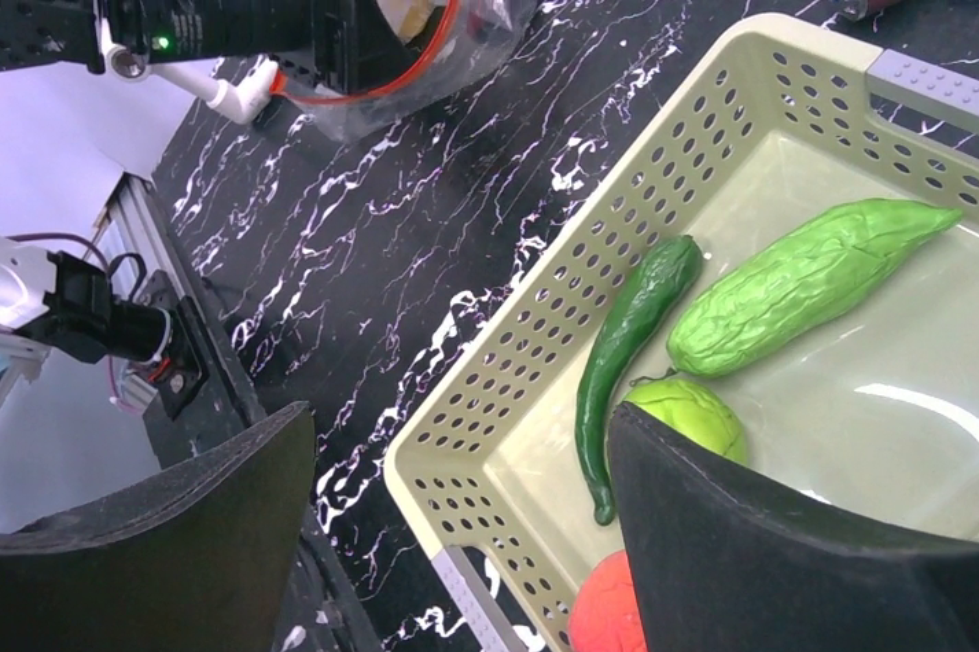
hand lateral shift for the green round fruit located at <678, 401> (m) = 0.098 to the right
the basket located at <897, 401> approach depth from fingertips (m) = 0.065
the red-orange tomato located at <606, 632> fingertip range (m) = 0.167
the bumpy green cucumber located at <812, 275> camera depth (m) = 0.262
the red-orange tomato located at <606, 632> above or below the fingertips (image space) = below
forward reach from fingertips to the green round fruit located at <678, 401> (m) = 0.066
